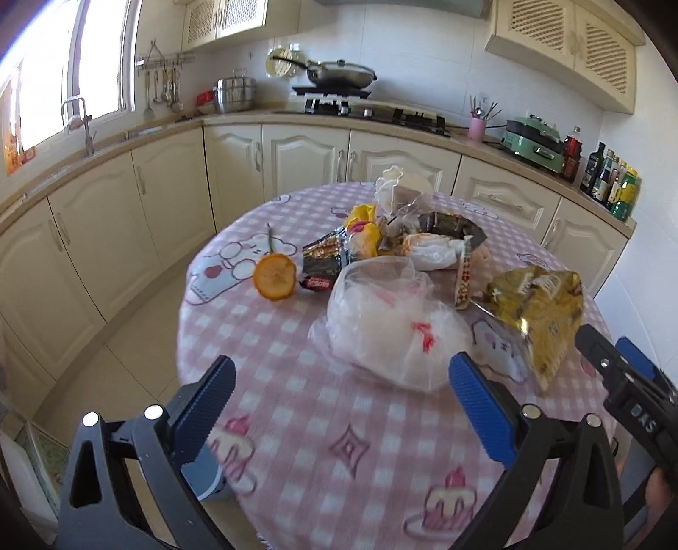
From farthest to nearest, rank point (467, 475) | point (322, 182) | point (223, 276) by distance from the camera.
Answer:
point (322, 182), point (223, 276), point (467, 475)

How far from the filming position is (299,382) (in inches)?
6.84

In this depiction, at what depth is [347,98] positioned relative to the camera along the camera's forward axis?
885 mm

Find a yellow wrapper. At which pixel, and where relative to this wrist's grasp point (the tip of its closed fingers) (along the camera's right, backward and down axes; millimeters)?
(364, 233), offset (22, -111, -82)

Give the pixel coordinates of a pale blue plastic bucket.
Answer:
(203,478)

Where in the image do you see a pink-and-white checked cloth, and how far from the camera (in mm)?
(296, 423), 150 mm

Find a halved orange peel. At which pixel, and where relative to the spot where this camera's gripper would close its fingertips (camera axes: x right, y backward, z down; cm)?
[274, 277], offset (-5.9, -9.6, -4.0)

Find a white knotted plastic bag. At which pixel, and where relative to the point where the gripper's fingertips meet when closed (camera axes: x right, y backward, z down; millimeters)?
(432, 253), offset (88, -111, -64)

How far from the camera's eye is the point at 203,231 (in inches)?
53.32

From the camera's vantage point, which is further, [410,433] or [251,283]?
[251,283]

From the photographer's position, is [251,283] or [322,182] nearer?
[251,283]

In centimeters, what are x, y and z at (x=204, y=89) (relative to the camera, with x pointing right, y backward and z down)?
(-100.6, -132.5, -143.4)

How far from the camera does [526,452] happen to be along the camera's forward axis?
0.048 m

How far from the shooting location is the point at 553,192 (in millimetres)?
656

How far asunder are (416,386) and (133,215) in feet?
4.143

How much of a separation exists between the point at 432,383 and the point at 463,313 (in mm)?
111

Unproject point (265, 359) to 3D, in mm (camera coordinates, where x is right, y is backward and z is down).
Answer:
(-57, -185, 57)

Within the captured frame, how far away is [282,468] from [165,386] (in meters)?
0.975

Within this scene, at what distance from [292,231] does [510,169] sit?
803 millimetres

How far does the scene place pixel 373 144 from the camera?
2.769ft

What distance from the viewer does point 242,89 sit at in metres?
1.184

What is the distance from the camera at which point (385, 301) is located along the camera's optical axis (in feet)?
0.591
